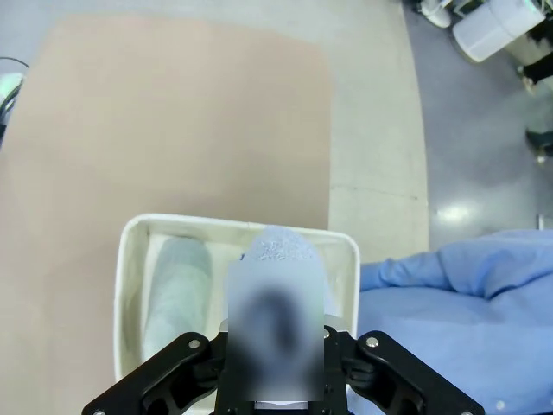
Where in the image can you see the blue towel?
(278,249)

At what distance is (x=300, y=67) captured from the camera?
56.4cm

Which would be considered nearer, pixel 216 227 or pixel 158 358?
pixel 158 358

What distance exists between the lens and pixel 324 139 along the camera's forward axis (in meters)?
0.553

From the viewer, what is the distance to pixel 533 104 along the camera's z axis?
97.88 inches

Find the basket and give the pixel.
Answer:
(130, 285)

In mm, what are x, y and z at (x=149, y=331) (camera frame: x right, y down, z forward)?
(-143, 131, 316)

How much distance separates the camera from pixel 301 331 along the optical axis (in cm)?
8.7

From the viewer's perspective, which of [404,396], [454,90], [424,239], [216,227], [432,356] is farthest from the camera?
[454,90]

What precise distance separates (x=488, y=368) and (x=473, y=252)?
21.7cm

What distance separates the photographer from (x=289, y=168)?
523 mm

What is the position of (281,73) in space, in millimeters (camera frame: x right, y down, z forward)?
(7, -265, 550)

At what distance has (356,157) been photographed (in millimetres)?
1616

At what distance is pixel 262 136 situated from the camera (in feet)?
1.703

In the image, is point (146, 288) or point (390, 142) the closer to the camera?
point (146, 288)

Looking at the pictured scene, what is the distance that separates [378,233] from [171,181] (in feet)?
4.385

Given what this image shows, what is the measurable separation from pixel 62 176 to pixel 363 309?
595 millimetres

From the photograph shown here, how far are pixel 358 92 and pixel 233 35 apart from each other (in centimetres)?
133.8

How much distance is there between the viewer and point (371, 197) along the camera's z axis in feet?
5.280
